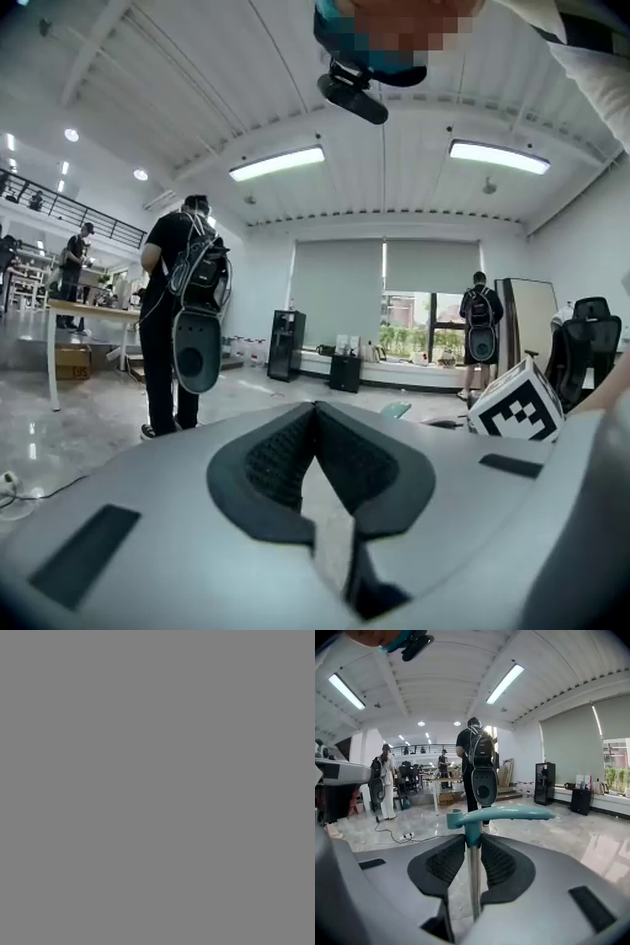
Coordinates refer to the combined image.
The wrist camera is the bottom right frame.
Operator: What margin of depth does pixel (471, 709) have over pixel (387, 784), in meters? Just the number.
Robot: 0.85
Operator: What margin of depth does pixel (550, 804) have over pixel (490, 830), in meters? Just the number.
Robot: 0.84
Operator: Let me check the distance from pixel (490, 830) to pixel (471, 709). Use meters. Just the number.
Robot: 3.15
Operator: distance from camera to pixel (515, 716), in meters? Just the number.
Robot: 2.86
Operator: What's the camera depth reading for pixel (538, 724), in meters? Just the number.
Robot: 2.42
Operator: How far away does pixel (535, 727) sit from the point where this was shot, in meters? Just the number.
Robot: 2.54
